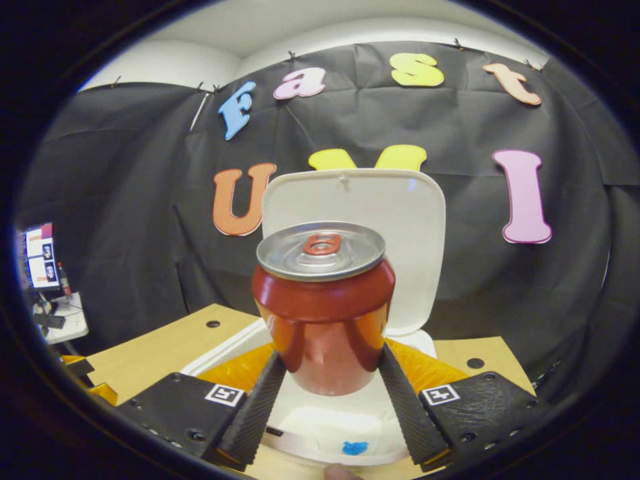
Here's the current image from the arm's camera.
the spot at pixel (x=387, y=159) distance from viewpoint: 53.2 cm.
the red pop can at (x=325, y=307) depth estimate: 7.4 cm.
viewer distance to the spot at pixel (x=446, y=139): 45.5 cm.
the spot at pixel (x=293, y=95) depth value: 66.4 cm.
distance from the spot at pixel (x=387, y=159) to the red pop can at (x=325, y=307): 56.8 cm.
